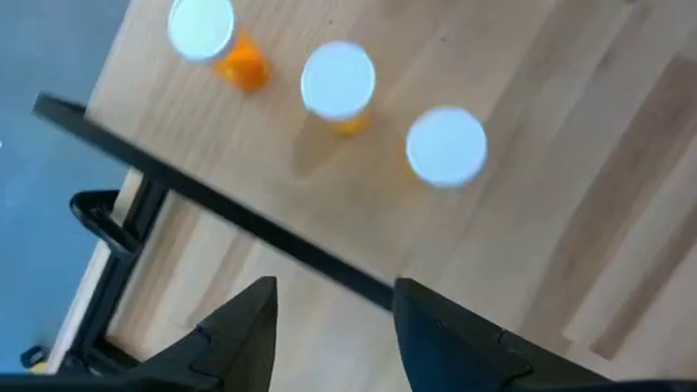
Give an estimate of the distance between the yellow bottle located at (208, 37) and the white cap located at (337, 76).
5.1 cm.
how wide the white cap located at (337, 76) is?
2.6 cm.
